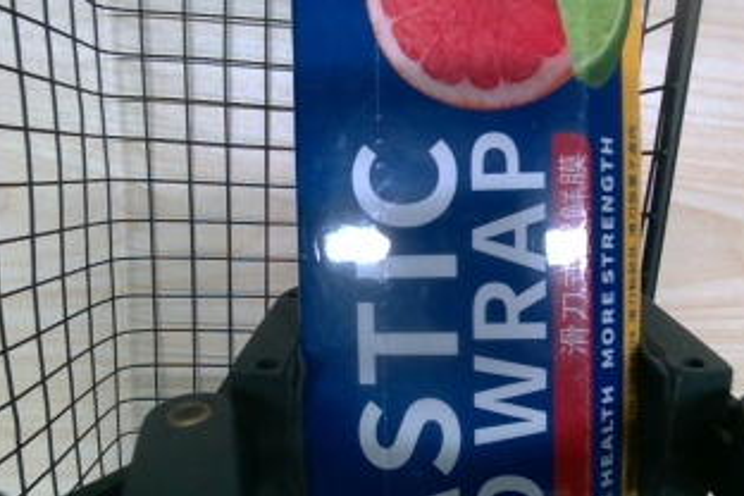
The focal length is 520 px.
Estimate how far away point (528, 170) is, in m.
0.07
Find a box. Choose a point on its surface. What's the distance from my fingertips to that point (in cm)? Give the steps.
Where the fingertips would meet: pixel (452, 320), depth ≈ 11.4 cm
Box: pixel (468, 156), depth ≈ 7.1 cm
Ahead = object depth − fingertip depth = 7.1 − 11.4 = -4.3 cm
Right of the fingertips ≈ -0.1 cm
Down from the fingertips ≈ -2.5 cm
Straight-line distance = √(ahead² + right² + down²) = √((-4.3)² + (-0.1)² + (-2.5)²) = 5.0 cm
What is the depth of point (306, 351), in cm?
7.4
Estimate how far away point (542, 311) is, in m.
0.07
